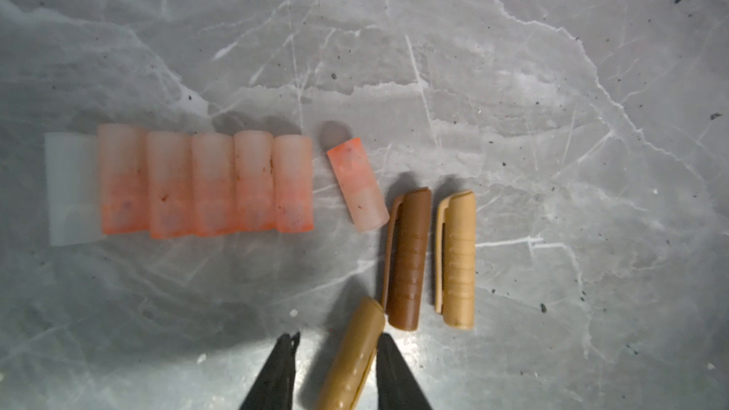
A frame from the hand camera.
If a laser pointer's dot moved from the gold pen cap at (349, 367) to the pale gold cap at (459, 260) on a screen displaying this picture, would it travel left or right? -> right
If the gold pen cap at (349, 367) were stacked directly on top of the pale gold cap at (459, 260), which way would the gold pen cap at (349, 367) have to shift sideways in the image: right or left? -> right
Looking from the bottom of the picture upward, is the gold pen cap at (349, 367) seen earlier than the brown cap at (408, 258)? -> yes
